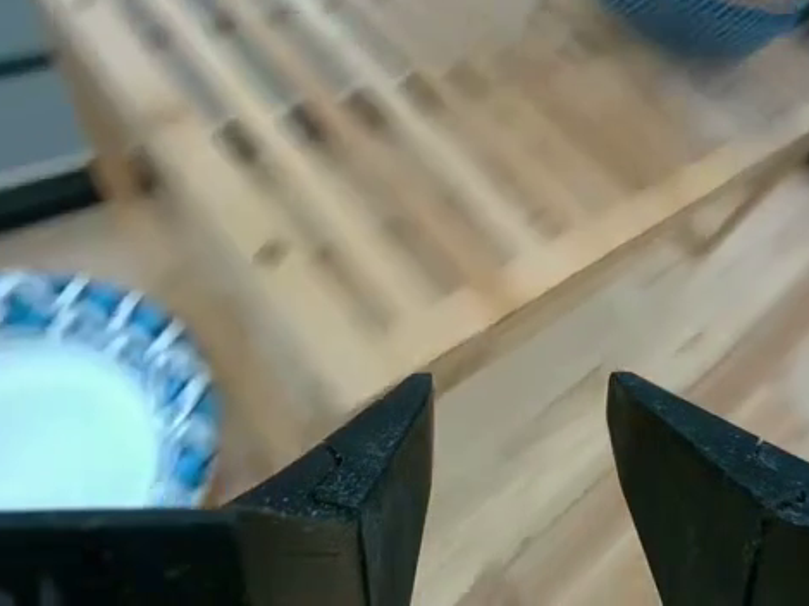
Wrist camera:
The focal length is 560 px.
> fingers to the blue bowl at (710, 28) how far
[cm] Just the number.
23.8
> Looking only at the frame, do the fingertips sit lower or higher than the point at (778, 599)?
Higher
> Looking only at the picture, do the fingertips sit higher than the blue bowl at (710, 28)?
No
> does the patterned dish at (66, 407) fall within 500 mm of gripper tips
Yes
